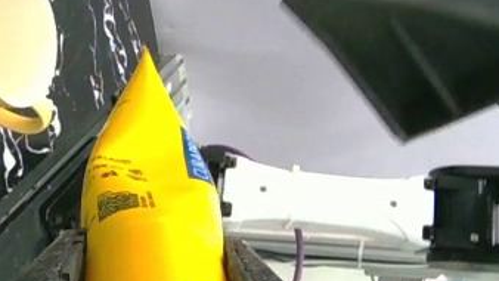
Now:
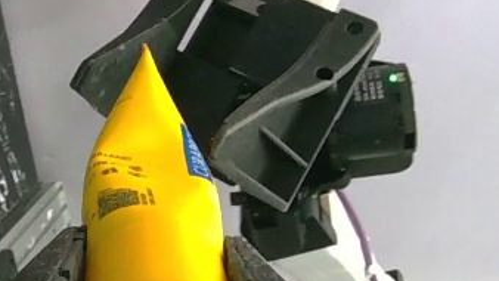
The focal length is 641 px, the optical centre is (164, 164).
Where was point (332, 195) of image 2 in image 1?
hidden
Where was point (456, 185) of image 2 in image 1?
out of view
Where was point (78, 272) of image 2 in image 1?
on the gripper
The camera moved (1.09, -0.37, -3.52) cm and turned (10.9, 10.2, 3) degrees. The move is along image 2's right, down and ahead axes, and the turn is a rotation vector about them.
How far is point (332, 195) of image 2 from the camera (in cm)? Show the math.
In image 1: hidden, so can't triangulate
Depth: about 48.5 cm
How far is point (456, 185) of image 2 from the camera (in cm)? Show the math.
In image 1: out of view, so can't triangulate
Depth: about 82.9 cm
